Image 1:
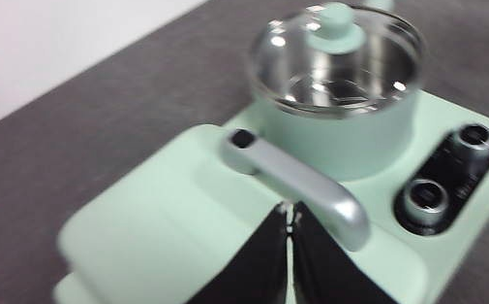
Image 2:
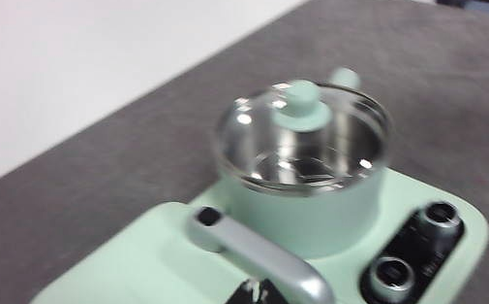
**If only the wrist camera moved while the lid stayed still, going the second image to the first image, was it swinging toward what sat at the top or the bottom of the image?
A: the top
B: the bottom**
B: the bottom

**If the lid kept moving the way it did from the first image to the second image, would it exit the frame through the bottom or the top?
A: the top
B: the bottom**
B: the bottom

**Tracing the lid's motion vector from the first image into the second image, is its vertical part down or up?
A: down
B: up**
A: down

